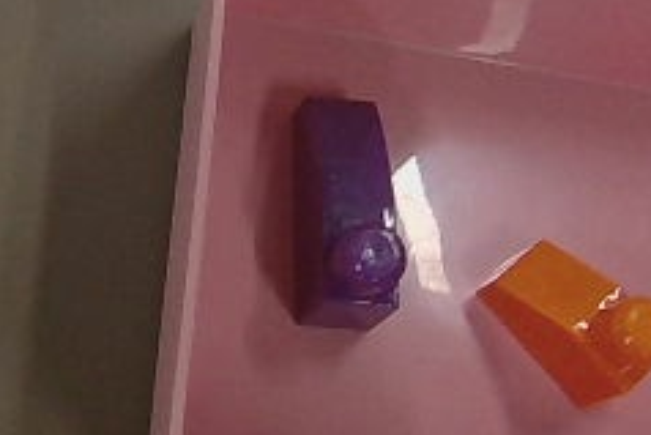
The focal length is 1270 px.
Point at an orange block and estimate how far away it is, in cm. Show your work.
Pixel: (594, 335)
Edges: (526, 251), (642, 379)
Size in the image = √((642 − 526)² + (379 − 251)²) = 173 px
Real size ≈ 6.6 cm
Distance = focal length × real size / size in the image = 1270 × 6.6 / 173 = 48.5 cm
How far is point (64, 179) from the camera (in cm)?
52.4
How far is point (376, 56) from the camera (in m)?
0.563
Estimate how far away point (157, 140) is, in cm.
53.6
